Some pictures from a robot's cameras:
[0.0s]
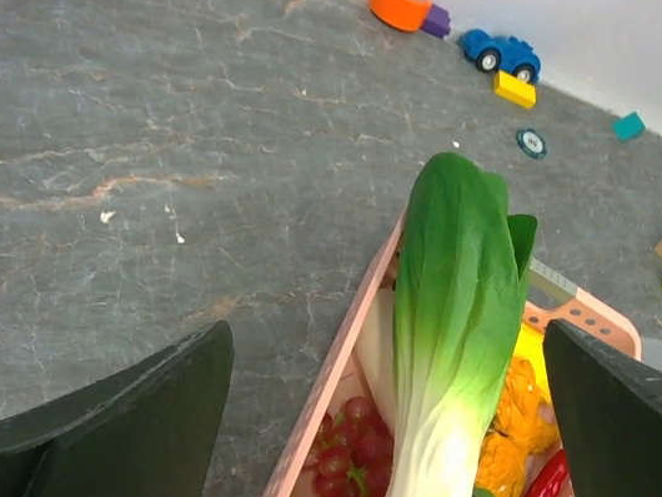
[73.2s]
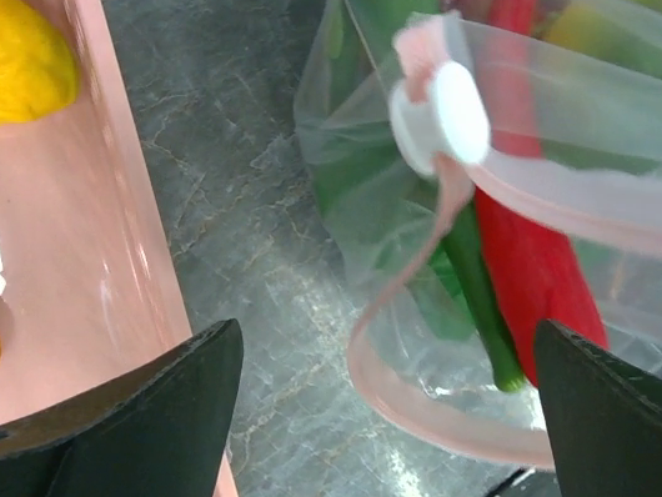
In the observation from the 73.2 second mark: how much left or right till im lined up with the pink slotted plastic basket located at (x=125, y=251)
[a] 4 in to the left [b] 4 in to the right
a
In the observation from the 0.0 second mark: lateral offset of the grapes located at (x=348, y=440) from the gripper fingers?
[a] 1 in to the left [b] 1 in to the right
a
